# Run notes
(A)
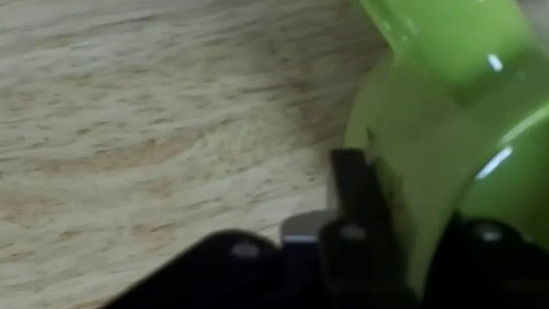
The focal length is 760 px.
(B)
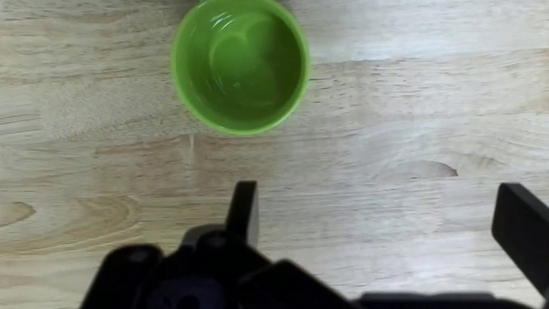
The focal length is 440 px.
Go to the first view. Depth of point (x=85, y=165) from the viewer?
Around 23.4 cm.
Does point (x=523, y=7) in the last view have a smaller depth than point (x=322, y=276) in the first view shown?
No.
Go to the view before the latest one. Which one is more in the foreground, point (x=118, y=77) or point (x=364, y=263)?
Point (x=364, y=263).
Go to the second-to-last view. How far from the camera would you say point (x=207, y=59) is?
Around 22.5 cm.
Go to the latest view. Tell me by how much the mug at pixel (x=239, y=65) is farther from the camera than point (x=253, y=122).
Around 5.8 cm.
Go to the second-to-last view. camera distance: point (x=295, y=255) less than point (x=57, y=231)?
Yes.
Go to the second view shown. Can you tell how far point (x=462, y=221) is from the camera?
Around 38.0 cm.
